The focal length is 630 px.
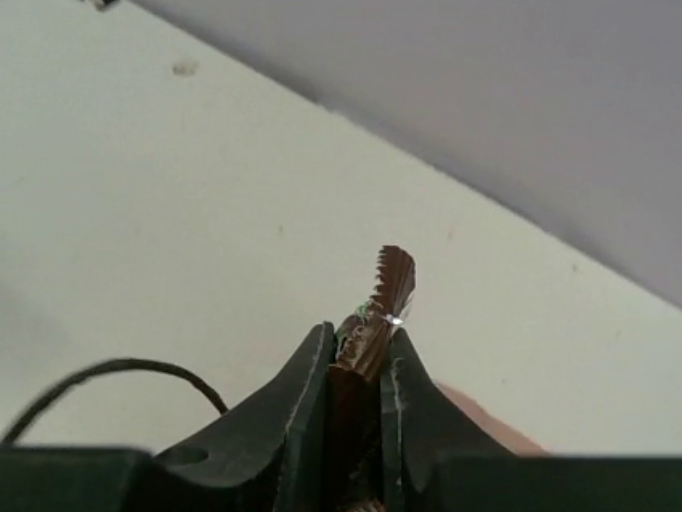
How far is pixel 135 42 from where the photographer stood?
2.617 feet

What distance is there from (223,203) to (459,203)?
0.819ft

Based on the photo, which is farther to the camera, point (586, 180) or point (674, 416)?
point (586, 180)

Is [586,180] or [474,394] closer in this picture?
[474,394]

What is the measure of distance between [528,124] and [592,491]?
0.604 m

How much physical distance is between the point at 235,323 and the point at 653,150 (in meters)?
0.403

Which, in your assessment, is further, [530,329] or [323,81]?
[323,81]

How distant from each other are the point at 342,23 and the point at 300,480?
636 millimetres

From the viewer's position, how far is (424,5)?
58.1cm

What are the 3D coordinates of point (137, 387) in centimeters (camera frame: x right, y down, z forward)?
(-17.2, 11.2, 54.4)

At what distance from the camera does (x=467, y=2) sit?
1.807 feet

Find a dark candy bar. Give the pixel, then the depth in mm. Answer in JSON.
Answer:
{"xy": [390, 278], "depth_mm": 142}

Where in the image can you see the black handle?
[119, 365]

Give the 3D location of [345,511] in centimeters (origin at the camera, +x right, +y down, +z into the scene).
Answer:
(0.1, 5.1, 12.4)

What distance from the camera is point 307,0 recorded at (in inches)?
26.27

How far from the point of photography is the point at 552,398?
55.1cm

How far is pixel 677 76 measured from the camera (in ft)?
1.563

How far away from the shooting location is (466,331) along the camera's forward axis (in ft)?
1.927

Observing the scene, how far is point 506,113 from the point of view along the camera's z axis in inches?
23.68
